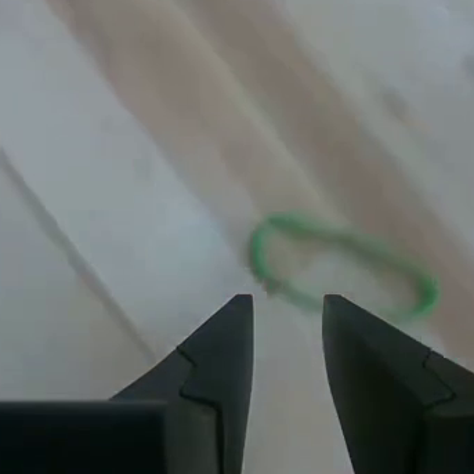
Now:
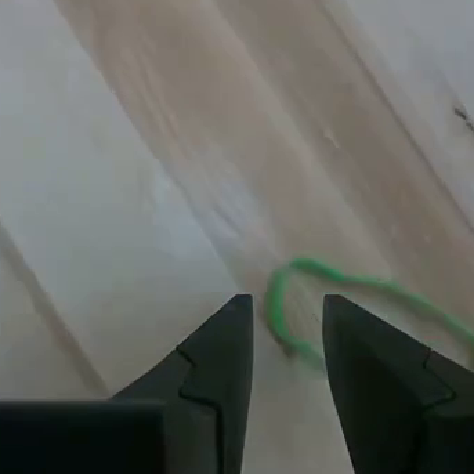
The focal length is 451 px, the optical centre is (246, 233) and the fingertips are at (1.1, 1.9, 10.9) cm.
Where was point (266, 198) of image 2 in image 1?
[241, 170]
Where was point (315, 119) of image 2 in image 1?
[275, 110]
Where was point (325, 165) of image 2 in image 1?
[286, 143]
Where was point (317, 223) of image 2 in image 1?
[284, 187]
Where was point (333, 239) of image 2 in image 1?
[298, 199]
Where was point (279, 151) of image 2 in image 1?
[249, 134]
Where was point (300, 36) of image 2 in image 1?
[258, 44]
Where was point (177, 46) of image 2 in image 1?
[159, 52]
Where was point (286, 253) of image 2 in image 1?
[262, 211]
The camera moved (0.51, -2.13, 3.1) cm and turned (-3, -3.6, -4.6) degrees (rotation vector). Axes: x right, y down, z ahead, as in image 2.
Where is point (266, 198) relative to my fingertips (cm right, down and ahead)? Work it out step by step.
Same point in image 1: (241, 170)
Lens distortion: small
With the camera's turn undone = (241, 170) rotated by (3, 3.6, 4.6) degrees = (275, 147)
Disparity in y = 147 - 198 = -51 px
Pixels from centre = 147 - 233 = -86 px
Depth = (focal length × move down - pixels from centre × move ahead) / disparity = (451 × (-2.13) - (-86) × 3.1) / (-51) = (-960.63 - (-266.6)) / (-51) = -694.03 / (-51) = 13.6 cm
Right of the camera = (x - centre x) × depth / focal length = (266 - 246) × 13.6 / 451 = 0.6 cm
Down from the camera = (y - centre y) × depth / focal length = (198 - 233) × 13.6 / 451 = -1.1 cm
Offset = (right, down, depth) - fingertips = (0.6, -1.1, 13.6) - (1.1, 1.9, 10.9) = (-0.5, -3.0, 2.7) cm
If I closed now, would that point be between the fingertips? no
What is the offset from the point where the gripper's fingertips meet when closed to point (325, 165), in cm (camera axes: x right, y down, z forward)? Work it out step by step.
Same point in image 1: (286, 143)
Lens distortion: small
With the camera's turn undone = (286, 143) rotated by (3, 3.6, 4.6) degrees = (324, 122)
Disparity in y = 122 - 165 = -43 px
Pixels from centre = 122 - 233 = -111 px
Depth = (focal length × move down - pixels from centre × move ahead) / disparity = (451 × (-2.13) - (-111) × 3.1) / (-43) = (-960.63 - (-344.1)) / (-43) = -616.53 / (-43) = 14.3 cm
Right of the camera = (x - centre x) × depth / focal length = (325 - 246) × 14.3 / 451 = 2.5 cm
Down from the camera = (y - centre y) × depth / focal length = (165 - 233) × 14.3 / 451 = -2.2 cm
Offset = (right, down, depth) - fingertips = (2.5, -2.2, 14.3) - (1.1, 1.9, 10.9) = (1.4, -4.1, 3.4) cm
If I closed now, would that point be between the fingertips? no
